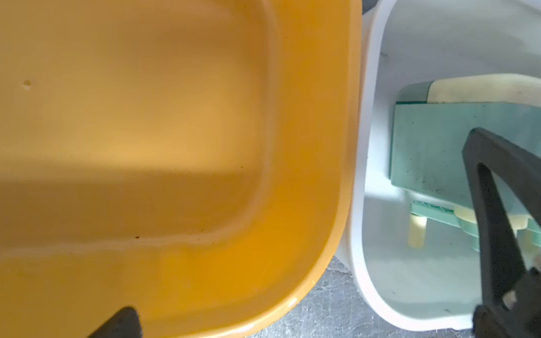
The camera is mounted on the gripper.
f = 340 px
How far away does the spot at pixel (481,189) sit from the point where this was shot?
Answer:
Approx. 5.0 inches.
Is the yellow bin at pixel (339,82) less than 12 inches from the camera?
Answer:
Yes.
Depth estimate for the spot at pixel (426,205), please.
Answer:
Approx. 8.2 inches.
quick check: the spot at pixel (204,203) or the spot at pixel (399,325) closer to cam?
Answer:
The spot at pixel (399,325).
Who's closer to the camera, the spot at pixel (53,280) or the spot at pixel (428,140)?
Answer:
The spot at pixel (53,280).
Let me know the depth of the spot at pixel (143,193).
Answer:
Approx. 6.6 inches.
